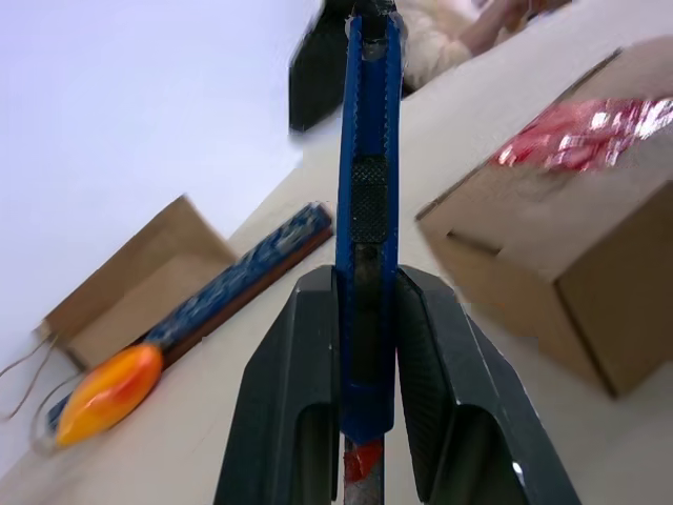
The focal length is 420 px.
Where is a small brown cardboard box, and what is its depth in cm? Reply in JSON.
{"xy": [562, 257], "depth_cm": 12.5}
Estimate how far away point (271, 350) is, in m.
0.068
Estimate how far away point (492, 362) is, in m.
0.065
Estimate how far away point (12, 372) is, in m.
0.571
